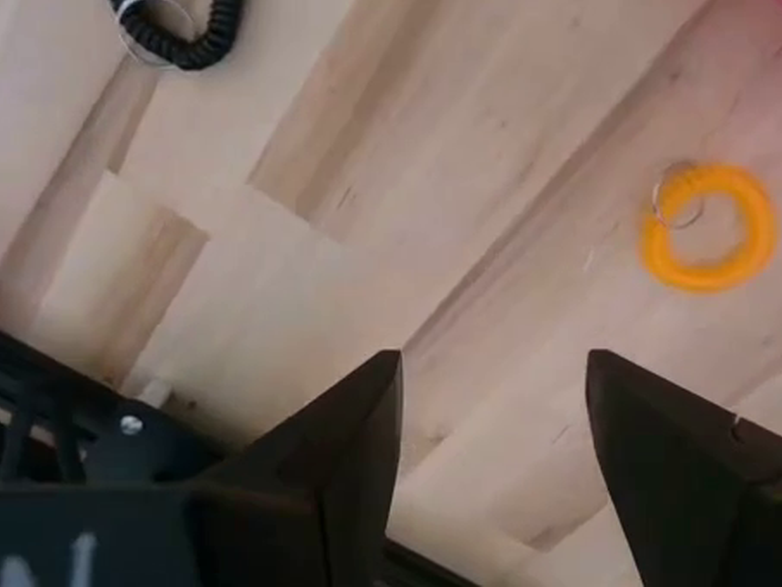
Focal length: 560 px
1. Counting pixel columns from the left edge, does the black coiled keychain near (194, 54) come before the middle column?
yes
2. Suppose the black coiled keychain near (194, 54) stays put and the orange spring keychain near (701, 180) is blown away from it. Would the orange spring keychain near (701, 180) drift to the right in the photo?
yes
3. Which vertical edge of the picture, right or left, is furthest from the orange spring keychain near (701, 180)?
left
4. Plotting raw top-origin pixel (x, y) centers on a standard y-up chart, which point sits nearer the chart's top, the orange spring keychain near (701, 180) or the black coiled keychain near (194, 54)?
the orange spring keychain
